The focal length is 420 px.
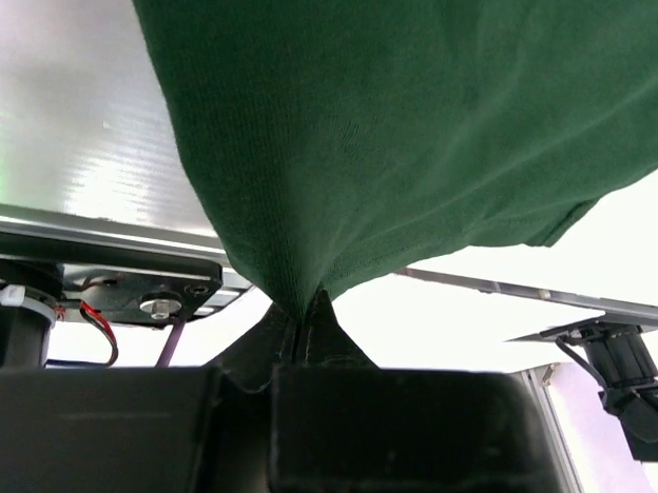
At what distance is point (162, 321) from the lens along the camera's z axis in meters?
0.252

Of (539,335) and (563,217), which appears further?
(539,335)

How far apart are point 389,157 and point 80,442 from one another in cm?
11.7

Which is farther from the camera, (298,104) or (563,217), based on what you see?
(563,217)

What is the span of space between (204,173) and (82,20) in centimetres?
4.2

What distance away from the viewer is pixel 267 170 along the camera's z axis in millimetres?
112

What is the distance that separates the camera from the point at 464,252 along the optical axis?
0.760 ft

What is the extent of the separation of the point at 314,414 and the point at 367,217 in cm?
12.4

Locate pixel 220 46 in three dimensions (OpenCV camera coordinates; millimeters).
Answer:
(-23, -43, 88)

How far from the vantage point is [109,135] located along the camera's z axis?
0.115 metres

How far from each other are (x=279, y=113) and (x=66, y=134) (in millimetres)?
60

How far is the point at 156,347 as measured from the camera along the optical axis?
0.297 metres

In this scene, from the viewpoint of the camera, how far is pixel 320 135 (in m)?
0.114

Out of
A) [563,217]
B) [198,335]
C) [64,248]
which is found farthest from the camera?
[198,335]

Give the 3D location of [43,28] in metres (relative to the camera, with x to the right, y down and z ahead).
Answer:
(-0.060, -0.046, 0.086)

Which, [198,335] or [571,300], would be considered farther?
[571,300]

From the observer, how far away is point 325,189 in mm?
128

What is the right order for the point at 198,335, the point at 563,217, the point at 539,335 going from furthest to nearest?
the point at 539,335 → the point at 198,335 → the point at 563,217

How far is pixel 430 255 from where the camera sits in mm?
199

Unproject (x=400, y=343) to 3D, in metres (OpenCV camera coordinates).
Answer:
(0.072, 0.099, 0.422)

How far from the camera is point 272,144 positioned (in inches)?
4.28

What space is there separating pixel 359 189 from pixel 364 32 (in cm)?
5.2

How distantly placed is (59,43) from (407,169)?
10.1cm
